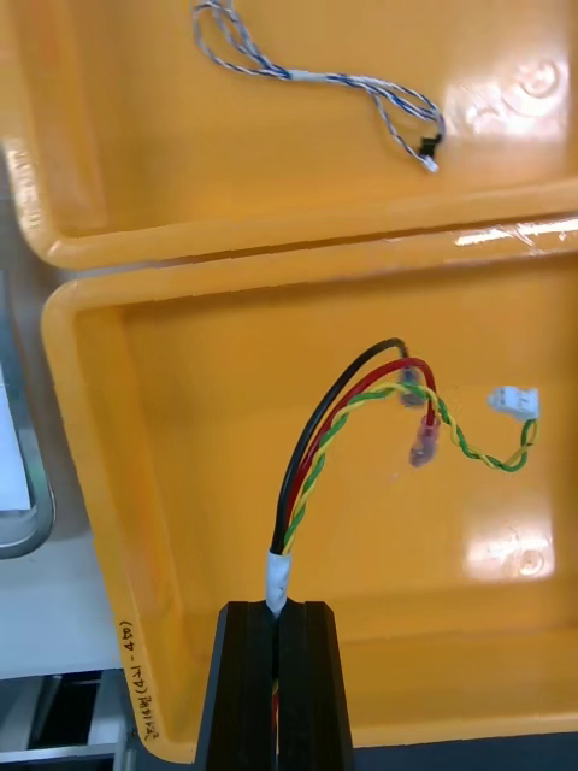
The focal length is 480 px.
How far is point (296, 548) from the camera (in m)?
0.335
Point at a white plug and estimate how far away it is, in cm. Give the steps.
Location: (508, 400)
Opposite edges: (488, 403), (538, 403)
Size in pixels = 538 - 488 = 50 px
True size ≈ 3.2 cm
Distance = focal length × true size / size in pixels = 480 × 3.2 / 50 = 30.7 cm
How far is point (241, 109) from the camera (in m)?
0.266
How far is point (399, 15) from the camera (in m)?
0.254
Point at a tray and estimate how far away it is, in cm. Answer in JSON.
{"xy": [105, 133], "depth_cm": 27.0}
